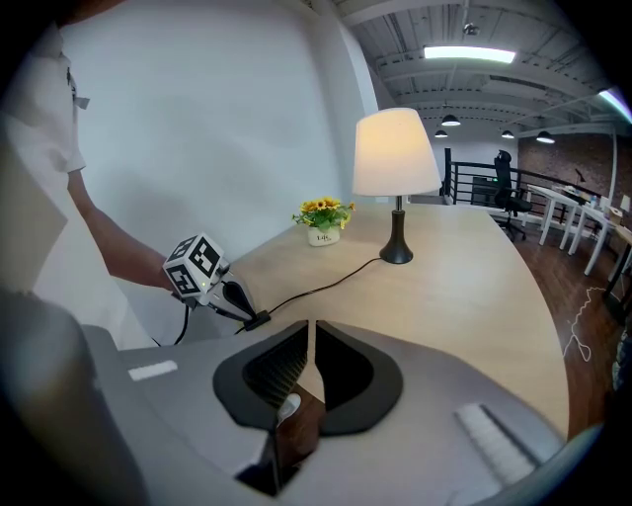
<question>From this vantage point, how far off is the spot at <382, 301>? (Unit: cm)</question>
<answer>About 28.7 cm</answer>
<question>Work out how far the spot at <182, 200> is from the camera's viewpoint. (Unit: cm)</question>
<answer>About 40.9 cm</answer>
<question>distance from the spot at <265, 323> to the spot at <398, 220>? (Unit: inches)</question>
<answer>About 16.0 in</answer>
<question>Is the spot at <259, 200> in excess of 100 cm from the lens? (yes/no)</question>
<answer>No</answer>
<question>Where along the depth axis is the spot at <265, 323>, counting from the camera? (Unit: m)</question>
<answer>About 0.298 m</answer>
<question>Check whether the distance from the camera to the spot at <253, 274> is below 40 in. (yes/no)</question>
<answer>Yes</answer>
